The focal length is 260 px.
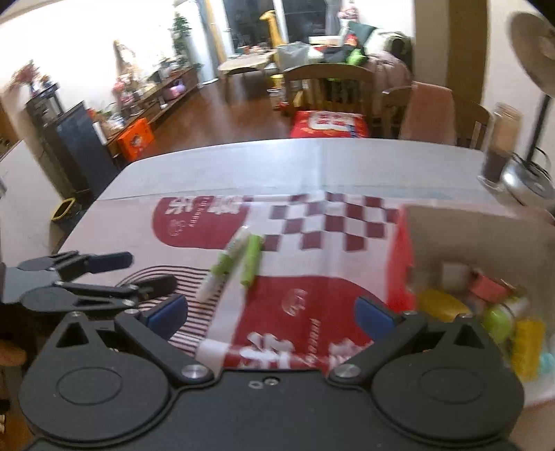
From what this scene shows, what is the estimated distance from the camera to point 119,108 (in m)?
2.456

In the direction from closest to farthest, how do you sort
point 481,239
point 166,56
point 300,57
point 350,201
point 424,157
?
point 481,239 → point 350,201 → point 424,157 → point 300,57 → point 166,56

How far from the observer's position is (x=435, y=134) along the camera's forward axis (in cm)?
77.3

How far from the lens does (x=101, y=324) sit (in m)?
0.074

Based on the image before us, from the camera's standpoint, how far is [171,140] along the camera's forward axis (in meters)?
2.537

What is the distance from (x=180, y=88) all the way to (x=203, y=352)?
4.066 m

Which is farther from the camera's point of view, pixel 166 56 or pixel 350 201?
pixel 166 56

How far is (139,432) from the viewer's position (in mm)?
34

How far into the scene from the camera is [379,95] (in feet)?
4.800

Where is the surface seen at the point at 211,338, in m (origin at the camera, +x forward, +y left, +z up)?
(0.301, 0.076, -0.127)

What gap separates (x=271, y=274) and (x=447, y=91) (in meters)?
0.902

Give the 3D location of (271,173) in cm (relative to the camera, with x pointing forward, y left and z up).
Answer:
(51.1, 0.2, 12.9)

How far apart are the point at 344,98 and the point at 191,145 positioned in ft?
5.039

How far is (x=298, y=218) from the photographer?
0.410 metres

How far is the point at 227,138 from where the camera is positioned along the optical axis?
2.289m

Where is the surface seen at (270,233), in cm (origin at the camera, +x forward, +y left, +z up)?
(40.4, 0.3, 0.7)

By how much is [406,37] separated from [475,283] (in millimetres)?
1988

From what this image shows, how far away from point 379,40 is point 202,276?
7.007 feet

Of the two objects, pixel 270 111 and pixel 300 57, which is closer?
pixel 300 57

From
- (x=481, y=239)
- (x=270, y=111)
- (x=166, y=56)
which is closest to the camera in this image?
(x=481, y=239)

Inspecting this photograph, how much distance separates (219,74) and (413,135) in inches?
172.22

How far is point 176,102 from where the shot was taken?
336.4 cm
